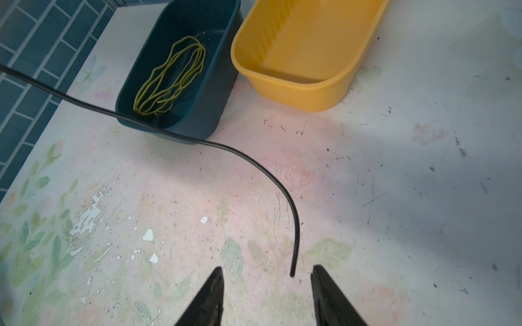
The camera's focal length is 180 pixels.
Calculate the gripper-frame translation, excluding approach, that aligns the gripper with the yellow bin at pixel (301, 42). Answer in millimeters. -> right by 61 and up by 126
I need to know whether the dark teal bin at pixel (209, 19) is less than 200 mm from the hand's fingertips. (yes/no) -> no
If the gripper moves 610 mm in the direction it points, is it still short of the yellow bin at pixel (301, 42), or not? (yes/no) -> no
